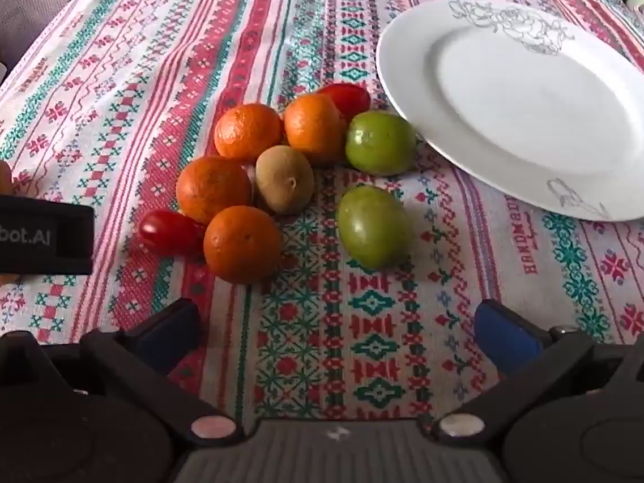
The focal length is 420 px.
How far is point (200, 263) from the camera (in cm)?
16.8
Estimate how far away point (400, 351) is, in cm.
14.5
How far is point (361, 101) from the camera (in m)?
0.210
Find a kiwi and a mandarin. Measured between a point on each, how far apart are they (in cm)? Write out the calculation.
Kiwi: pixel (284, 177), depth ≈ 17.1 cm
Mandarin: pixel (212, 184), depth ≈ 16.4 cm
Offset in the image plane ≈ 2.9 cm
Depth offset = 17.1 − 16.4 = 0.7 cm
Distance = √(offset in the image plane² + depth offset²) = √(2.9² + 0.7²) = 3.0 cm
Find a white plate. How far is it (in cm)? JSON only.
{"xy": [533, 105], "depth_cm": 22.5}
